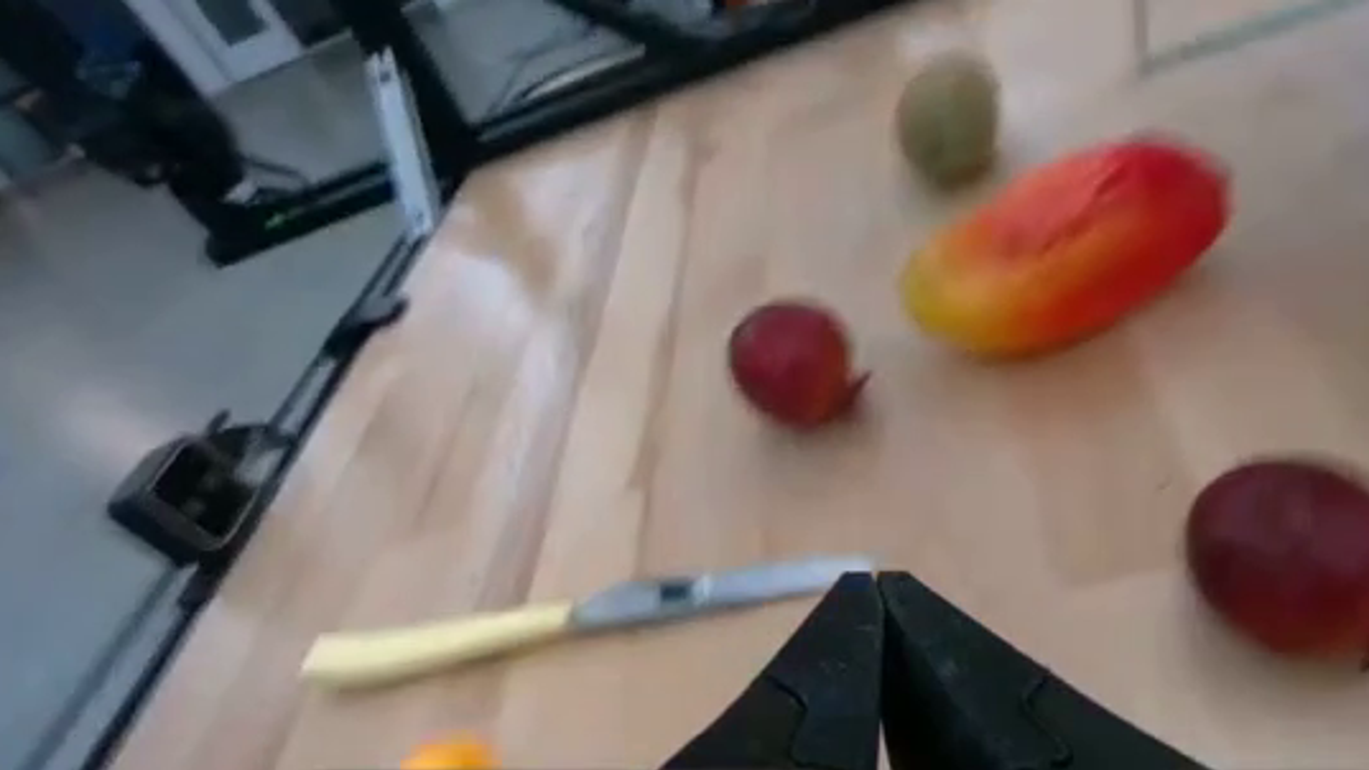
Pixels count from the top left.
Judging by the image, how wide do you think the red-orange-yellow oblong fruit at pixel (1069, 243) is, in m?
about 0.065 meters

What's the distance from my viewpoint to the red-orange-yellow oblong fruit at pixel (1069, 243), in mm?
about 283 millimeters

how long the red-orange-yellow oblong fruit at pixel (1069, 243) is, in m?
about 0.113 meters

